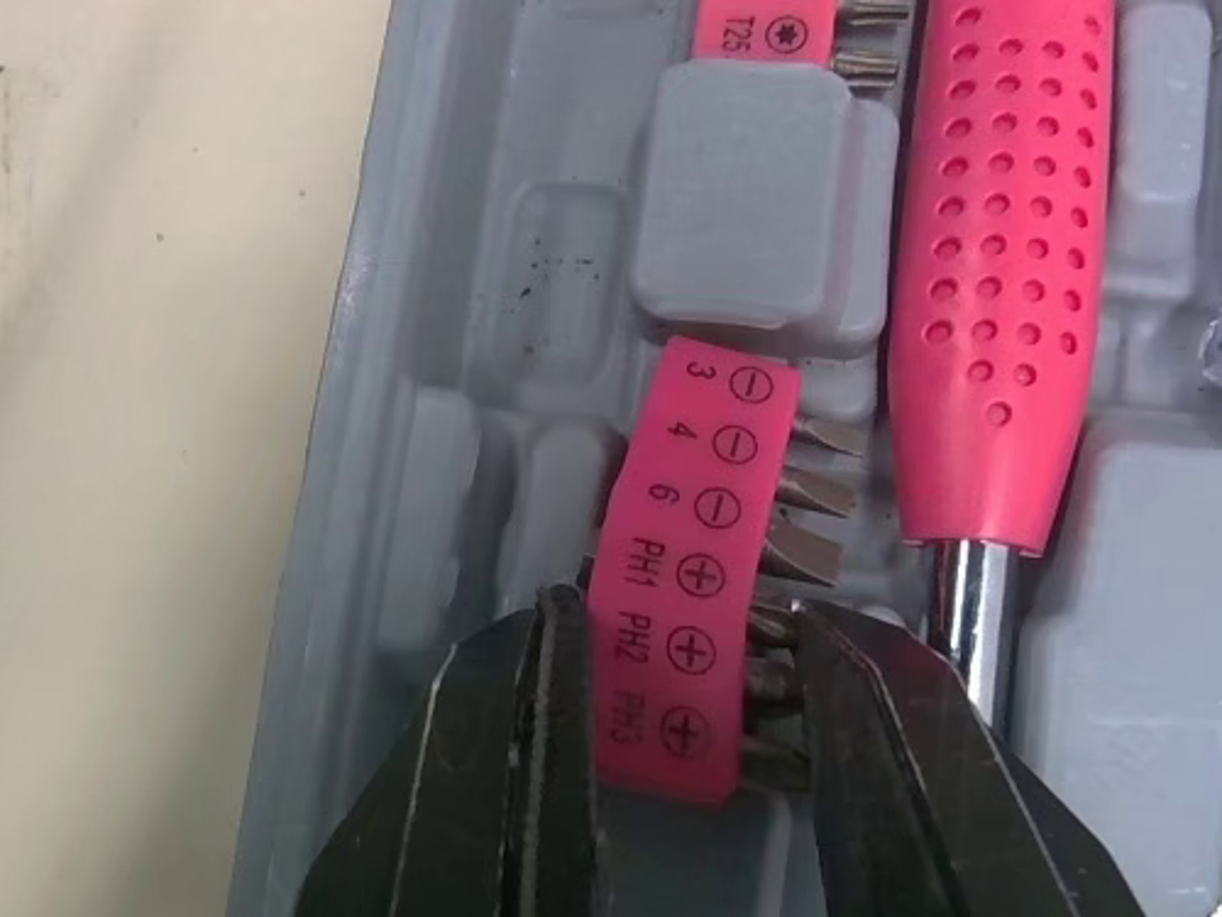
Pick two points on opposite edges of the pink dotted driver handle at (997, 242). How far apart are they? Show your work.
Physical span ≈ 2.0 cm
Edge pixels: (900, 235), (1099, 251)
Span in pixels = √((1099 − 900)² + (251 − 235)²) = 200 px
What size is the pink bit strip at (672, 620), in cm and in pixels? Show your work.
Physical span ≈ 4.7 cm
Edge pixels: (646, 790), (716, 346)
Span in pixels = √((716 − 646)² + (790 − 346)²) = 449 px
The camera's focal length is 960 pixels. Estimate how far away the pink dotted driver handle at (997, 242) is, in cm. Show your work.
Distance = focal length × physical span ÷ span in pixels = 960 × 2.0 ÷ 200 = 9.6 cm
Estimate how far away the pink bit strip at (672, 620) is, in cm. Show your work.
Distance = focal length × physical span ÷ span in pixels = 960 × 4.7 ÷ 449 = 10.0 cm
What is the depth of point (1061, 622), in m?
0.097
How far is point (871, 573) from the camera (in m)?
0.104
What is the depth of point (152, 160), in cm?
12.9
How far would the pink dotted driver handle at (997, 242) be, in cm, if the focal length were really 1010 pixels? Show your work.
Distance = focal length × physical span ÷ span in pixels = 1010 × 2.0 ÷ 200 = 10.1 cm
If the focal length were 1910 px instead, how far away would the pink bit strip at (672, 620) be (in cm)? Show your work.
Distance = focal length × physical span ÷ span in pixels = 1910 × 4.7 ÷ 449 = 20.0 cm
